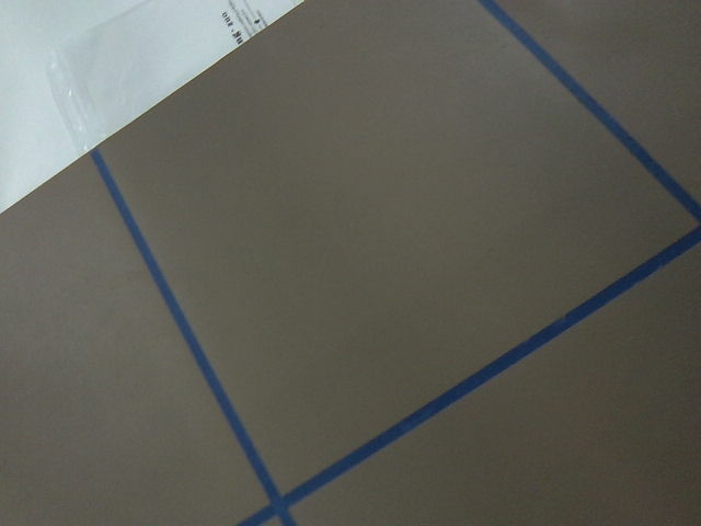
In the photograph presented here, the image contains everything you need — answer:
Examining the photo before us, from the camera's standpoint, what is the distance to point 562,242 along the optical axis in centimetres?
38.6

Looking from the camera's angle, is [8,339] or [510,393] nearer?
[510,393]

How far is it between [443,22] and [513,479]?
37.7 centimetres

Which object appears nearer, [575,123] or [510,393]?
[510,393]

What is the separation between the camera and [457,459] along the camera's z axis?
36.7 centimetres

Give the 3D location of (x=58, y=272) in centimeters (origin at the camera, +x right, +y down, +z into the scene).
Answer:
(-27.0, 0.6, 47.0)

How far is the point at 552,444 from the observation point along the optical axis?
1.173 ft

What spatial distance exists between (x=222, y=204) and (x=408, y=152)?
168 mm

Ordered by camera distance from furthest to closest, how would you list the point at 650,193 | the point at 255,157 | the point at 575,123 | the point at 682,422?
1. the point at 255,157
2. the point at 575,123
3. the point at 650,193
4. the point at 682,422

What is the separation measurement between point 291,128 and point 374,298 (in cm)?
17.2

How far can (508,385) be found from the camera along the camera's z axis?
1.210 feet

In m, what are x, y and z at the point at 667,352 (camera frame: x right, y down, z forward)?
(0.221, 0.060, 0.355)

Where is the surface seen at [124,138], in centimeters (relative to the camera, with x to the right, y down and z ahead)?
(-21.7, -12.2, 48.8)

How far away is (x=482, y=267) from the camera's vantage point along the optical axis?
1.296ft

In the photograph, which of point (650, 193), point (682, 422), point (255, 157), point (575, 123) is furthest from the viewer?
point (255, 157)

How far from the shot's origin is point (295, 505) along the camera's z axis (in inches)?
14.70

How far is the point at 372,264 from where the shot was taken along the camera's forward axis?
41.3cm

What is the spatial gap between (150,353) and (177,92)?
0.242 m

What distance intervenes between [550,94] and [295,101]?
8.59 inches

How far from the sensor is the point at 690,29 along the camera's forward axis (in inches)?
15.90

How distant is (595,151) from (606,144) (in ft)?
0.034

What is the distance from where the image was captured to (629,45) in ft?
1.349

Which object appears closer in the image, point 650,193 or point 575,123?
point 650,193
